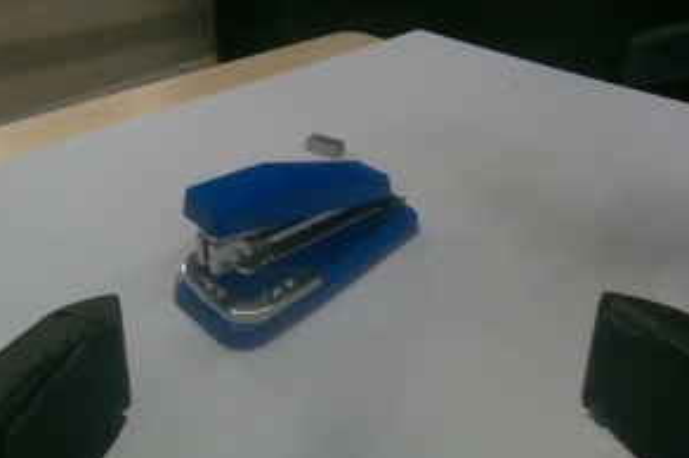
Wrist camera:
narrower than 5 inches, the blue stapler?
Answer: yes
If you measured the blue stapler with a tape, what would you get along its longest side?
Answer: about 4 inches
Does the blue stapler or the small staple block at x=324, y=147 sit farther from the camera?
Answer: the small staple block
